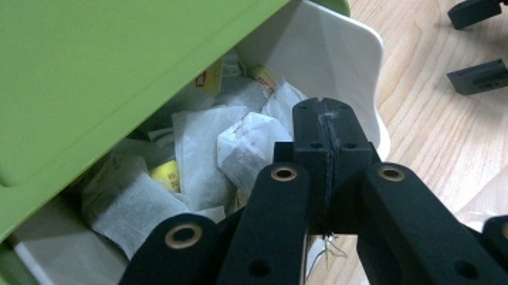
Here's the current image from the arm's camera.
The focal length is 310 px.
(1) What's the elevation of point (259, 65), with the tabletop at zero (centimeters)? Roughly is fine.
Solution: 6
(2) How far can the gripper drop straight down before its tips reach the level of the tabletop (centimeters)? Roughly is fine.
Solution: 11
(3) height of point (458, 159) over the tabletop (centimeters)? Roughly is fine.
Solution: 0
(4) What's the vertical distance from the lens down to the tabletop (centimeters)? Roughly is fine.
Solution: 21
